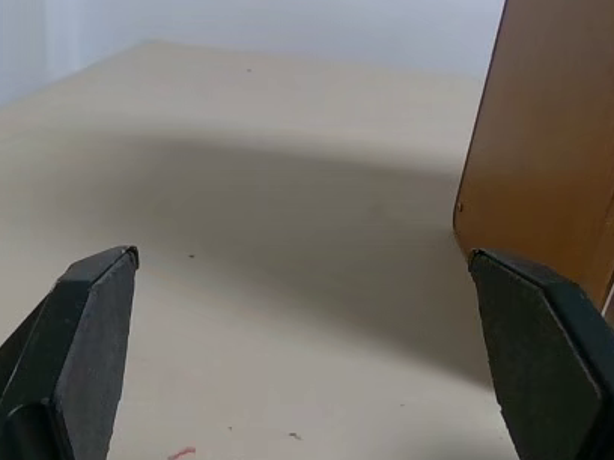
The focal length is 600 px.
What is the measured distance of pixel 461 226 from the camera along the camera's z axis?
0.338 m

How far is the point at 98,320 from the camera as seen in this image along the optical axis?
0.083 metres

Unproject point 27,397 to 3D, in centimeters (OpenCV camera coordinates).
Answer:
(-3.1, 1.9, 6.4)

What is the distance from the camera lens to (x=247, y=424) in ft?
0.647

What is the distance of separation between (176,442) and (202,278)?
4.10 inches

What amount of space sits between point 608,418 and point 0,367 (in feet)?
0.236

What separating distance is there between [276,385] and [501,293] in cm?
13.5

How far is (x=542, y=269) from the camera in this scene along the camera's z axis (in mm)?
95

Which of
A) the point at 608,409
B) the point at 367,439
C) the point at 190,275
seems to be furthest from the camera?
the point at 190,275

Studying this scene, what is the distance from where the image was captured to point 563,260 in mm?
233

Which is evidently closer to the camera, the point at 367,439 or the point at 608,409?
the point at 608,409

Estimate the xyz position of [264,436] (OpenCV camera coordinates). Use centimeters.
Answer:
(-1.4, 6.8, 19.2)

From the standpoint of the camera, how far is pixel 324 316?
26.4 centimetres

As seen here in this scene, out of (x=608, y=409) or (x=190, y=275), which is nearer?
(x=608, y=409)

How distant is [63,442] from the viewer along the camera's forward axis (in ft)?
0.222

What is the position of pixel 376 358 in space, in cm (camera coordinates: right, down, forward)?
(2.8, 5.2, 23.9)

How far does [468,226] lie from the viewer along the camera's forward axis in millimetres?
328

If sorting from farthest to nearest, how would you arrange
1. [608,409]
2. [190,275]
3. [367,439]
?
[190,275] → [367,439] → [608,409]

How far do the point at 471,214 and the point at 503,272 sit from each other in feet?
0.764

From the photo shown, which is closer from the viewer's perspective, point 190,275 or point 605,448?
point 605,448

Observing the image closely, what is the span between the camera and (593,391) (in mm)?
72

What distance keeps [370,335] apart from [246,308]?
5.6 centimetres

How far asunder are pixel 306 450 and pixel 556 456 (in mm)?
120
